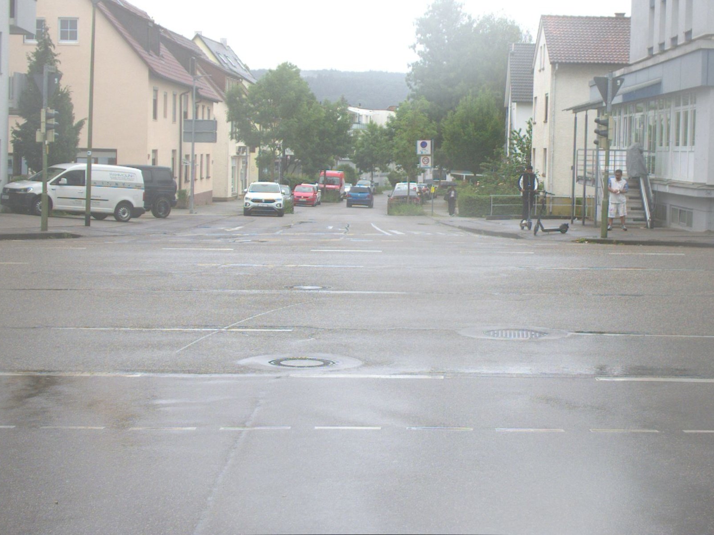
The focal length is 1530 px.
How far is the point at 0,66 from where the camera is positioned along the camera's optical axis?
1867 inches

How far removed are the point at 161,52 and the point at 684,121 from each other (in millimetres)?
32116

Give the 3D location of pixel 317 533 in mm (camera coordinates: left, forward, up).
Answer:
(200, 7820, -1353)

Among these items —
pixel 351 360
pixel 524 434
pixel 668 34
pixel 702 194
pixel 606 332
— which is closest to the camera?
pixel 524 434

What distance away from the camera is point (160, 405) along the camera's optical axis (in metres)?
13.1

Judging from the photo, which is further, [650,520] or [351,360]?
[351,360]

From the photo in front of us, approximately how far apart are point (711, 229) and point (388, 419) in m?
30.2

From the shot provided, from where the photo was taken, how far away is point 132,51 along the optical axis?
2688 inches

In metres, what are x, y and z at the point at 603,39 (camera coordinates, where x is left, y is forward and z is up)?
(-12.62, 77.95, 11.59)

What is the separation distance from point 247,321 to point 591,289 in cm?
675

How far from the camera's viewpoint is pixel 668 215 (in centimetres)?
4849

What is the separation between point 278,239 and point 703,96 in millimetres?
14077

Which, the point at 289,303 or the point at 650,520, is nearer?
the point at 650,520

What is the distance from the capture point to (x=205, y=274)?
2556cm

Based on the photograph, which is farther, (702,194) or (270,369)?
(702,194)

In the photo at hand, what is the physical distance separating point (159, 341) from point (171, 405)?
182 inches

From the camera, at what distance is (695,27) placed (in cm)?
4328

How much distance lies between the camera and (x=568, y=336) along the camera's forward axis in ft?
60.1

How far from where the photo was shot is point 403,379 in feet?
49.4

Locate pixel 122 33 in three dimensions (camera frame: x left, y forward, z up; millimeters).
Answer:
(10469, 68252, 10400)

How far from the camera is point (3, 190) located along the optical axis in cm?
4827

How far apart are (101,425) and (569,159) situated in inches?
2605

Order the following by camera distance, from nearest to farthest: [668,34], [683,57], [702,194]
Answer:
[702,194]
[683,57]
[668,34]
